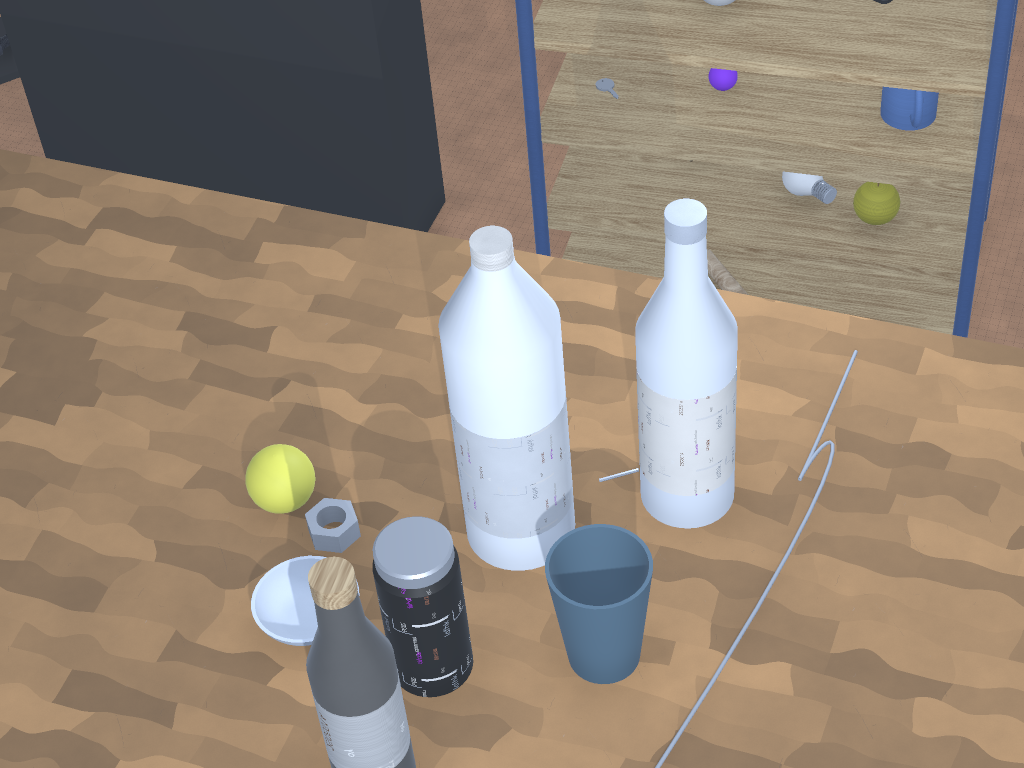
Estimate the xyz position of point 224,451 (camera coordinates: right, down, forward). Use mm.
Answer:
(-245, 57, 1615)

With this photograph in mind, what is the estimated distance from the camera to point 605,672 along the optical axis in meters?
1.408

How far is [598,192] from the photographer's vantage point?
2725mm

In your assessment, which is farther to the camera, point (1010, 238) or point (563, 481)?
point (1010, 238)

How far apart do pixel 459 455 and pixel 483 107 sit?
1.795 metres

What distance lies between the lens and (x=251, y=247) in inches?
70.68

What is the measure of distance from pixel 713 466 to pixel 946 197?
4.314 ft

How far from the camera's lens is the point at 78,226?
1.835 m

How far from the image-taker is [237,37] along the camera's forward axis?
269.3cm

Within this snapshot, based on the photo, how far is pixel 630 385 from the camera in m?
1.635

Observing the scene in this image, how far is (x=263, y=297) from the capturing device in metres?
1.746

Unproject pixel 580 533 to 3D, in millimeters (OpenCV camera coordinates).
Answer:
(50, 109, 1390)

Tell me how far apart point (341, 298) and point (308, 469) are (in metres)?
0.248

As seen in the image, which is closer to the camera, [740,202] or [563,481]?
[563,481]

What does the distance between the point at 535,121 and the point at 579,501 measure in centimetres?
110.4

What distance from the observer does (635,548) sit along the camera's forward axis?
1.384 meters

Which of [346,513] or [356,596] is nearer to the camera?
[356,596]

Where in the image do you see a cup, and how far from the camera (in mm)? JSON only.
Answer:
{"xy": [600, 580], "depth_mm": 1424}
